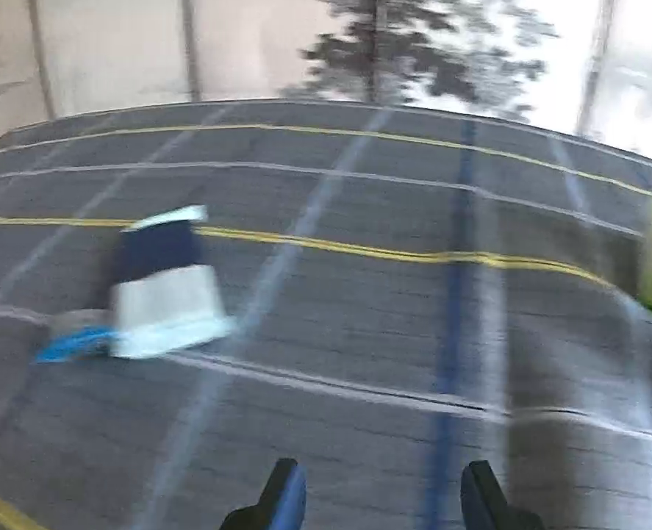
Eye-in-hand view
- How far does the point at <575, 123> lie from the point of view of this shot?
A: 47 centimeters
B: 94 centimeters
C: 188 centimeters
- B
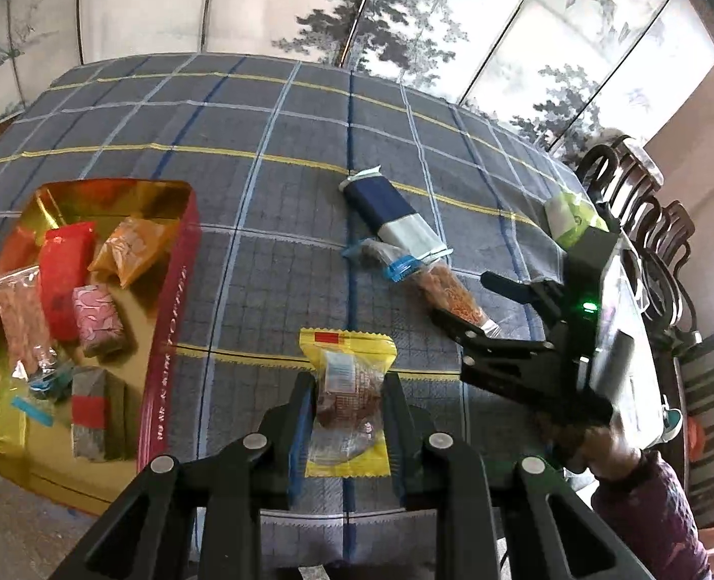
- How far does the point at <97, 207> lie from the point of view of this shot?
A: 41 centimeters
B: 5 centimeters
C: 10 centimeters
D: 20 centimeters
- D
